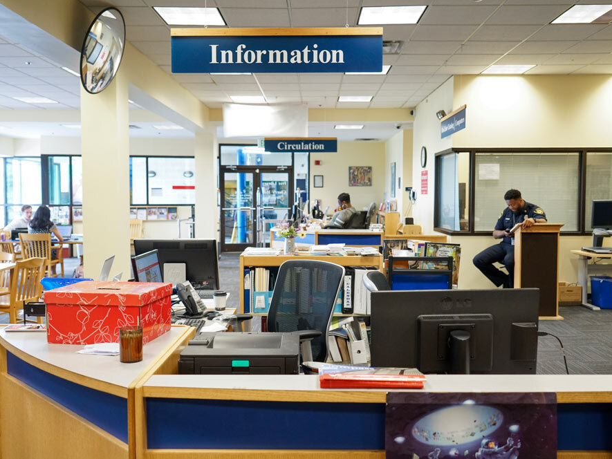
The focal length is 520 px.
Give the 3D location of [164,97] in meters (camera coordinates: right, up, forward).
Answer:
(-2.03, 1.90, 7.43)

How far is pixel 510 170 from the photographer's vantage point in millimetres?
7416

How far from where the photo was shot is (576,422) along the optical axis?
144 cm

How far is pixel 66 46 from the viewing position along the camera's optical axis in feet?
15.1

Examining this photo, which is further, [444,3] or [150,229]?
[150,229]

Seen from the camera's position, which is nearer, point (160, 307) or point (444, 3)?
point (160, 307)

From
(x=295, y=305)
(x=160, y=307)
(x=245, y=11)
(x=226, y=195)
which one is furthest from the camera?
(x=226, y=195)

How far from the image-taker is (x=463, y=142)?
24.0ft

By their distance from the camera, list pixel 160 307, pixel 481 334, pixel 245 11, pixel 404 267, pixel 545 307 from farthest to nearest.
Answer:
pixel 545 307 > pixel 245 11 > pixel 404 267 > pixel 160 307 > pixel 481 334

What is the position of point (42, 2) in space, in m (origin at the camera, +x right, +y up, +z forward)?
(-2.09, 1.80, 4.11)

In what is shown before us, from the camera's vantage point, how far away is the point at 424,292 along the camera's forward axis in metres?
1.72

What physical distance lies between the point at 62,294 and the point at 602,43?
20.5ft

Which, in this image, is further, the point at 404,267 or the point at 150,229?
the point at 150,229

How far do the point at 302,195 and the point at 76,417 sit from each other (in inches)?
498

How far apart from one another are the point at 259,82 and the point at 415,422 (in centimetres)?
707

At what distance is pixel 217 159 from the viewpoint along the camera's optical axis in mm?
13091

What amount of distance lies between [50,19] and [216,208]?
7.23m

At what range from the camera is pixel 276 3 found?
15.4 feet

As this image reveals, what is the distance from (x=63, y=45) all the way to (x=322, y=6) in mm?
2353

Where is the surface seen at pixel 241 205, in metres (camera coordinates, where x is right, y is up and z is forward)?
(-1.68, 0.62, 13.47)

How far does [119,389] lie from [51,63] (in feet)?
21.1

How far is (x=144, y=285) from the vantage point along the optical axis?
2.13 metres

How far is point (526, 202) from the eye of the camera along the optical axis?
23.2 ft
